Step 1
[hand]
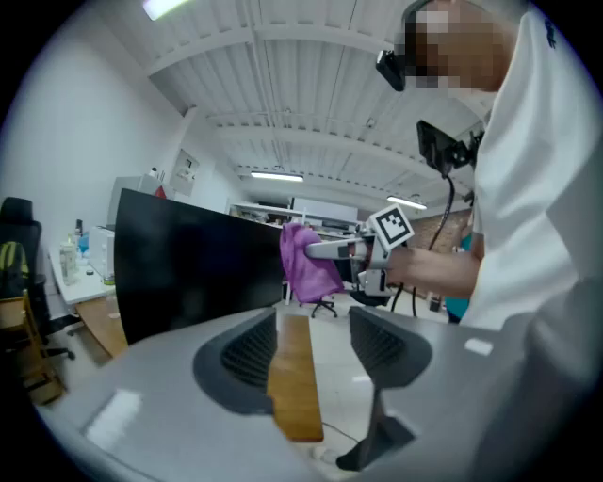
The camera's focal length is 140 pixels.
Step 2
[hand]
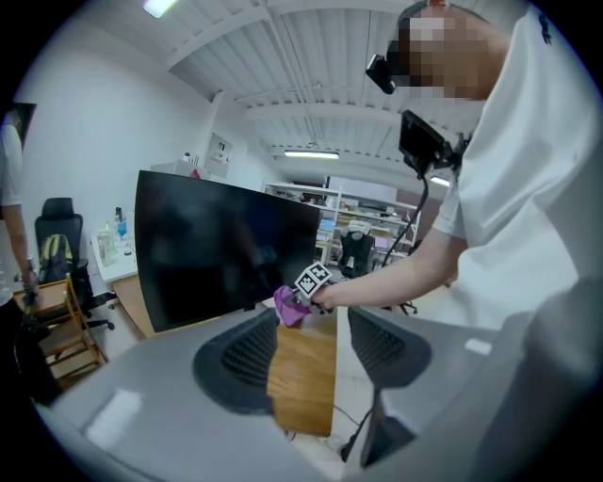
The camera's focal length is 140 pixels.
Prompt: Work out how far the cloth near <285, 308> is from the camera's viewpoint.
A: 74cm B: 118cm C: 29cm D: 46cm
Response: D

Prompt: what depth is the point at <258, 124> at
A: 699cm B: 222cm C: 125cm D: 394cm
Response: B

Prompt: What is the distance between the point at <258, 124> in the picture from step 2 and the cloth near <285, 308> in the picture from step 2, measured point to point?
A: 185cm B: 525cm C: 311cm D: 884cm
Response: C

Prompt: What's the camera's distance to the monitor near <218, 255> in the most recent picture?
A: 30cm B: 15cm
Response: A

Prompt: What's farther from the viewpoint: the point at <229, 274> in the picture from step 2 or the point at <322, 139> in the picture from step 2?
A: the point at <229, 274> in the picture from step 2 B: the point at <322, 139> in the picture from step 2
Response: B

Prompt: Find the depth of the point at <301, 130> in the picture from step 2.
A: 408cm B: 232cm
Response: B

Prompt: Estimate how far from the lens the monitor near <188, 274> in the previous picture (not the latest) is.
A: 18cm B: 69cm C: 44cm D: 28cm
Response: D

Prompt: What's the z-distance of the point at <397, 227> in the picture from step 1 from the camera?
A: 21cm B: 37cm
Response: A

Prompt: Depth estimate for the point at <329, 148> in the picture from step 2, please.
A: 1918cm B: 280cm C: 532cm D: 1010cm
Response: B

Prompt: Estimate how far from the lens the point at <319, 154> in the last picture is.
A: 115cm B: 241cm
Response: B

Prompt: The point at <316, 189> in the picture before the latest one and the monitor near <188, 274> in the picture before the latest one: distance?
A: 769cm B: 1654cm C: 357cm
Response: C

